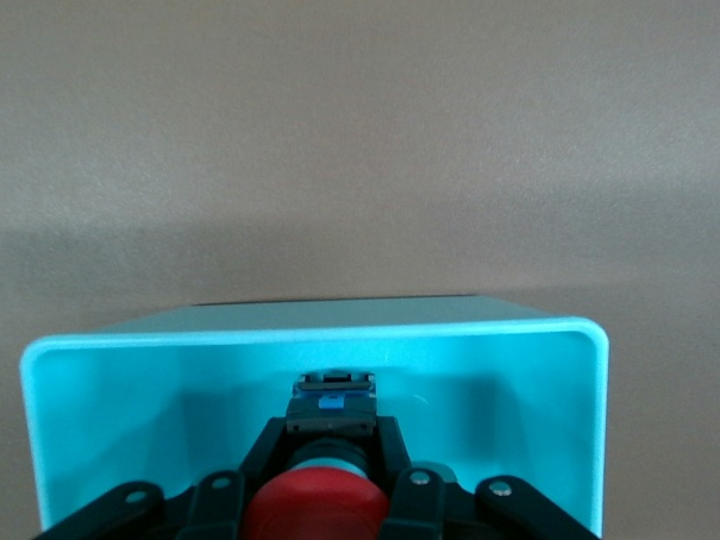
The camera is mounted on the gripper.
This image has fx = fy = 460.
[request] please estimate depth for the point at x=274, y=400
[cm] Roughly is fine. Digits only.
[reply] 18
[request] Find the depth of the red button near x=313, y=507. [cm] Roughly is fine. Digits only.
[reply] 11
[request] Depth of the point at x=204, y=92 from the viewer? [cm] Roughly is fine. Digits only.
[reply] 17
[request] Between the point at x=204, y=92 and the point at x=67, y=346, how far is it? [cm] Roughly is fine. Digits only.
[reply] 10
